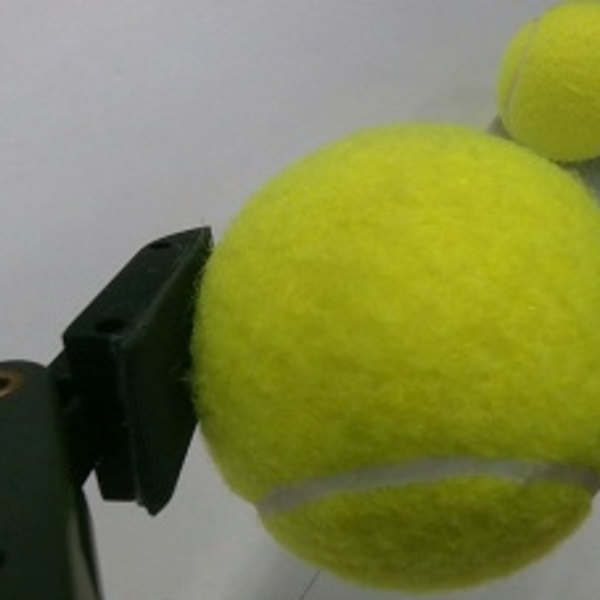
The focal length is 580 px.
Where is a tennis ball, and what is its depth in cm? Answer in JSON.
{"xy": [421, 347], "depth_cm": 5.1}
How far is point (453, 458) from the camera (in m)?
0.053
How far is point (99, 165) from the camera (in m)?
0.231
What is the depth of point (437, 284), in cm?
5.2
